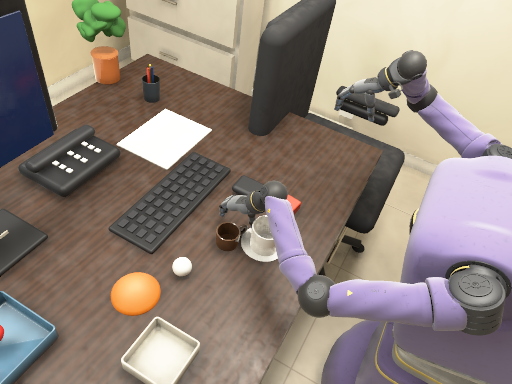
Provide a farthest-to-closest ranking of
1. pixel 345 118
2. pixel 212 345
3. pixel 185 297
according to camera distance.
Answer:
pixel 345 118 → pixel 185 297 → pixel 212 345

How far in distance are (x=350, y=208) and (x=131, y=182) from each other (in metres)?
0.727

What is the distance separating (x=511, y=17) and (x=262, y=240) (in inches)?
71.35

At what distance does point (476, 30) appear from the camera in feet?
7.052

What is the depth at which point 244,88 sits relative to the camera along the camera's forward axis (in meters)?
2.884

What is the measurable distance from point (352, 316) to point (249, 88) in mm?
2323

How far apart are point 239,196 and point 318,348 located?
3.194 ft

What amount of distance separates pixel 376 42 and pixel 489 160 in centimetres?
155.8

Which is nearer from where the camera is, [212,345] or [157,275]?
[212,345]

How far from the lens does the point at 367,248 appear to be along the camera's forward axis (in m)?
2.252

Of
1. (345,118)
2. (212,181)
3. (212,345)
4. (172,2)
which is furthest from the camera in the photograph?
(345,118)

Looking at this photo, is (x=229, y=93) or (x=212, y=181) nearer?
(x=212, y=181)

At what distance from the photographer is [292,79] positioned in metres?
1.603

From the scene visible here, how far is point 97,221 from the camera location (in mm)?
1230

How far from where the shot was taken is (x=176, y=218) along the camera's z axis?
4.106 feet

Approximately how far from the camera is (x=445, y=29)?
221.6cm

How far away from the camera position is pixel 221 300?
1.098 m

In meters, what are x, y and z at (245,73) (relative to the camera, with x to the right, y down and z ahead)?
(-0.070, -0.792, 2.792)

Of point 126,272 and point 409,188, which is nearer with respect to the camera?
point 126,272

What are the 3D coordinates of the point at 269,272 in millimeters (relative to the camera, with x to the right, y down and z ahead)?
(38, 227, 1178)

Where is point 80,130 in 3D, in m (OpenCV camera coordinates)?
(-0.582, -0.204, 1.385)

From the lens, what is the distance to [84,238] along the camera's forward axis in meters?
1.182

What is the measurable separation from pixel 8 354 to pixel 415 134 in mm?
2433
